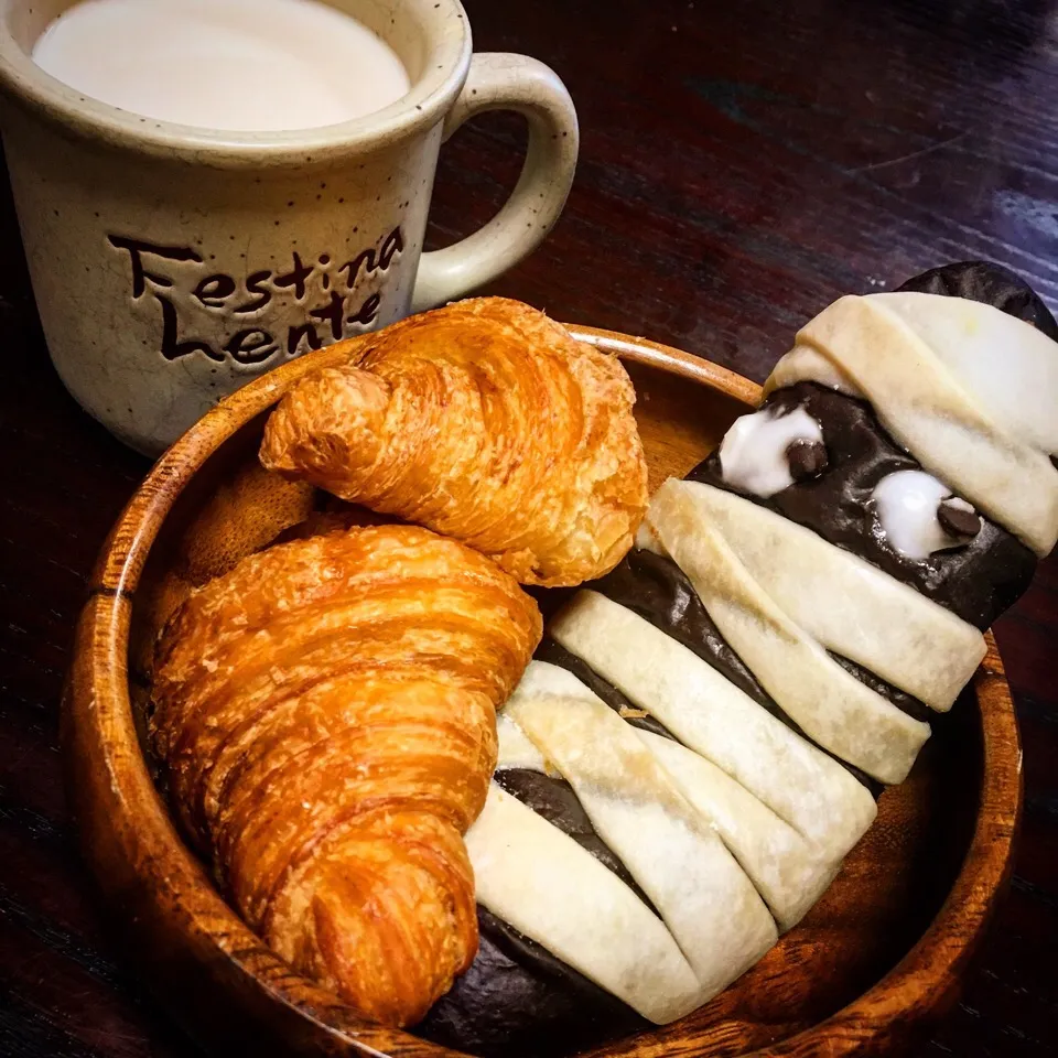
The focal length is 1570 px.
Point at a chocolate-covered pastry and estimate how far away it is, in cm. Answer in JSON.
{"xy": [855, 510], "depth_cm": 27.7}
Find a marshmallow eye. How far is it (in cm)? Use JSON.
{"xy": [773, 452], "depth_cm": 28.6}
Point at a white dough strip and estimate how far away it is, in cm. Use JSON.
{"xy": [647, 824], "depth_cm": 26.2}
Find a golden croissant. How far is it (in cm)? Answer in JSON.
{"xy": [345, 746], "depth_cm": 25.2}
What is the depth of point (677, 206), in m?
0.462
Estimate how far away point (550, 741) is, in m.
0.271
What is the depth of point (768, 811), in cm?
26.9
